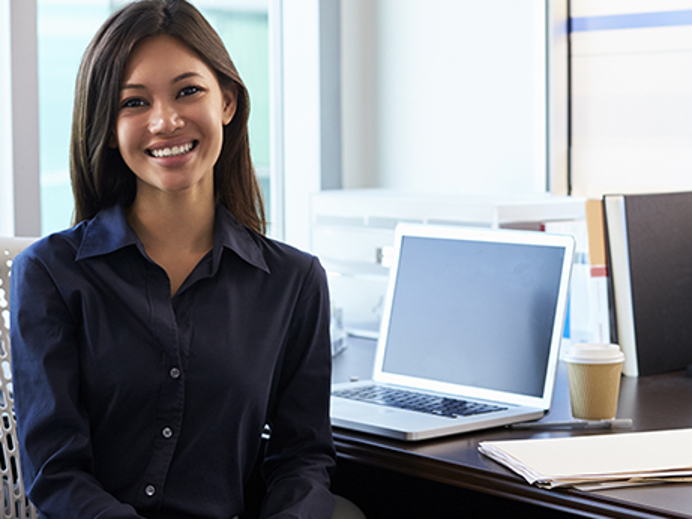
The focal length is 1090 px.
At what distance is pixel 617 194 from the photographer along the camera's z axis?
1.84 meters

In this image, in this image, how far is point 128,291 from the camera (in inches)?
48.2

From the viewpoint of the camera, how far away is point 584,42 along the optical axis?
2.03m

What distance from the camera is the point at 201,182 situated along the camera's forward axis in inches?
51.8

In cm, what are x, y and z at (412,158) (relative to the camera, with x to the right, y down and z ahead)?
(14, -22, 239)

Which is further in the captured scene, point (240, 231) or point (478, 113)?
point (478, 113)

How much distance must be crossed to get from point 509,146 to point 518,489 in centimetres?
111

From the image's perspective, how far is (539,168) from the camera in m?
2.09

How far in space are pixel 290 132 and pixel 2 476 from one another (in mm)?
1249

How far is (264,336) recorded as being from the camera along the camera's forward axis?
4.17ft

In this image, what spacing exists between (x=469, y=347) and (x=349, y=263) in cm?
69

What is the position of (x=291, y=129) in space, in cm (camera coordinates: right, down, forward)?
(-12, -30, 251)

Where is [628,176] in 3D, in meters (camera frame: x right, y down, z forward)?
(0.51, -0.15, 1.98)

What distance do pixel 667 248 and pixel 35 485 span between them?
1058mm

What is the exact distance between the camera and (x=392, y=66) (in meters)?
2.43

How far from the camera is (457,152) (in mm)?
2279

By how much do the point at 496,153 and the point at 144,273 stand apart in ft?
3.64

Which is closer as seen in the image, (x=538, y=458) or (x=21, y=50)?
(x=538, y=458)

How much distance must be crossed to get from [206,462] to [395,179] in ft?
4.28

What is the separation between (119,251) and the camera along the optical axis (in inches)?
49.0

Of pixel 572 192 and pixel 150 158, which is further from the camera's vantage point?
pixel 572 192
